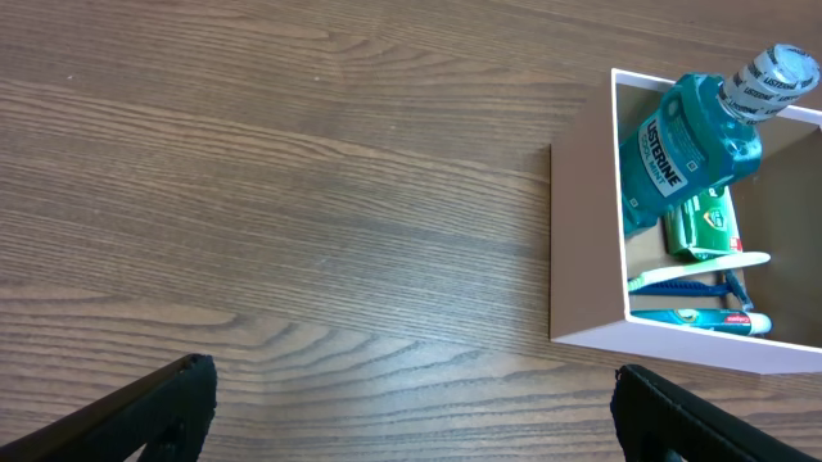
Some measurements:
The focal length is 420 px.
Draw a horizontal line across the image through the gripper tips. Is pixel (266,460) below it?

yes

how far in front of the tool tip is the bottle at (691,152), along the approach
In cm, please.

approx. 19.4 centimetres

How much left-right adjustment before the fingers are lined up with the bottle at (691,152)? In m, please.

right by 0.182 metres

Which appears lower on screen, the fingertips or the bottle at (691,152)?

the fingertips

